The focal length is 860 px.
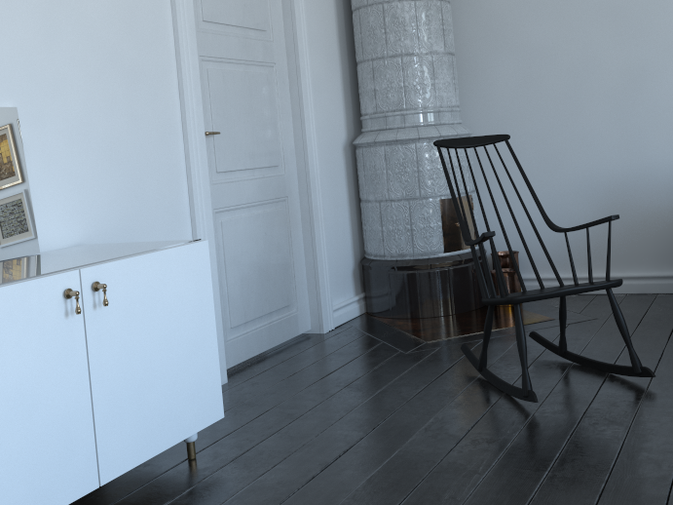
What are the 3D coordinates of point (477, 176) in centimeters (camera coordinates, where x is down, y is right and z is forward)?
(-47, 89, 536)

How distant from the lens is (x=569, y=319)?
4.53m

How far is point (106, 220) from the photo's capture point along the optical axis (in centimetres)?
334

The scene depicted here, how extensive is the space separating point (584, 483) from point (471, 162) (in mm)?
2840

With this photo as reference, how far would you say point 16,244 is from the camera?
9.52 feet

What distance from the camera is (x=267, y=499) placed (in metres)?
2.61

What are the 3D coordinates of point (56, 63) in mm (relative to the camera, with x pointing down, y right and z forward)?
(-684, -1017, 3111)

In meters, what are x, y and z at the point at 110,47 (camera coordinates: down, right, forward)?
(-0.81, -0.89, 3.36)

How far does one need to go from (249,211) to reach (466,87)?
179 cm

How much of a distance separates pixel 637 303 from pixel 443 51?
5.91 feet

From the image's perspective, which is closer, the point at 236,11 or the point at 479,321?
the point at 236,11

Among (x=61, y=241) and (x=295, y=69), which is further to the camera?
(x=295, y=69)

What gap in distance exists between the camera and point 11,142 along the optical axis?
115 inches

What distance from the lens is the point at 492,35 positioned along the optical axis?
518cm

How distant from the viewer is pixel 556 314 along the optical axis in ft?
15.3

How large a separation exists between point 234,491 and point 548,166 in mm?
3174

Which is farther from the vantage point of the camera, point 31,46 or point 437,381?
point 437,381

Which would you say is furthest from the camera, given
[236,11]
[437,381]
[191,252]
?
[236,11]

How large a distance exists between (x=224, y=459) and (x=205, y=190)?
4.31 ft

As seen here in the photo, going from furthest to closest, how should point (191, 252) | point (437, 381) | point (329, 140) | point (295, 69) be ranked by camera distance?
point (329, 140) > point (295, 69) > point (437, 381) > point (191, 252)

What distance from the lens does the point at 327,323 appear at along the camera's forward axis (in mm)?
4824

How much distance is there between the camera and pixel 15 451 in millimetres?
2254

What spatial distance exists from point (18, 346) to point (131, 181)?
131 centimetres
